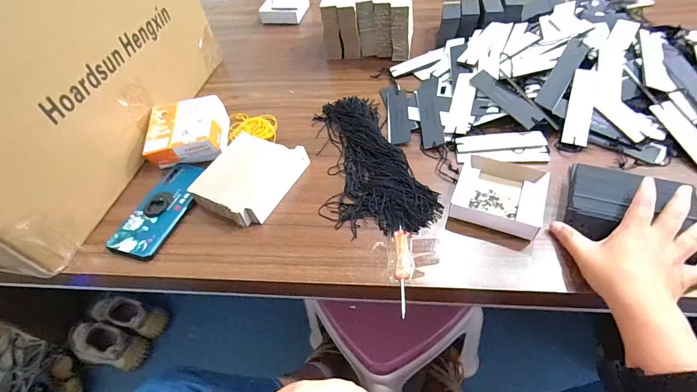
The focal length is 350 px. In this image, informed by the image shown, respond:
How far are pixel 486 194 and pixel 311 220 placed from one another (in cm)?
23.7

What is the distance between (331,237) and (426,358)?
0.392m

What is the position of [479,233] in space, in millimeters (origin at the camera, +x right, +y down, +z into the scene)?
(165, 47, 437)

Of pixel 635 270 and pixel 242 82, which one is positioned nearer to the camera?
pixel 635 270

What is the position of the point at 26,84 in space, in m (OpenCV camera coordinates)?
(-0.354, -0.122, 0.393)

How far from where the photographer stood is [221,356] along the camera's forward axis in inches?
45.58

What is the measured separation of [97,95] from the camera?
48.0 centimetres

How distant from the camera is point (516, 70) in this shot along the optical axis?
561 mm

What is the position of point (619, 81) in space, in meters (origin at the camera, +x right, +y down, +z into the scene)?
(0.409, -0.173, 0.522)

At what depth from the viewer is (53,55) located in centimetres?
41.6

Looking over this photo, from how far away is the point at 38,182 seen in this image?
42.4 centimetres

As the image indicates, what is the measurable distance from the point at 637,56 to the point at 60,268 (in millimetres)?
868

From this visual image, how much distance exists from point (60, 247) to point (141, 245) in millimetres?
100

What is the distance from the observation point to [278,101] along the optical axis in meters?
0.658

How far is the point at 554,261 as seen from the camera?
39.6 centimetres

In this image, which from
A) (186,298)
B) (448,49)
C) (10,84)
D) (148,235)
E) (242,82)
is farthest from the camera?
(186,298)

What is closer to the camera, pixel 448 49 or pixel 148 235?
pixel 148 235

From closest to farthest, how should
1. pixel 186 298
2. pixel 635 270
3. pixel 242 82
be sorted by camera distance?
pixel 635 270
pixel 242 82
pixel 186 298

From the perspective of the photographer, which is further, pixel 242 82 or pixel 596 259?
pixel 242 82

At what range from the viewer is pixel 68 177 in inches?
18.08

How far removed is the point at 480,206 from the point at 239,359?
1.035m

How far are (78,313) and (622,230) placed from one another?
4.912 ft

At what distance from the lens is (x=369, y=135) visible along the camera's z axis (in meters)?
0.544
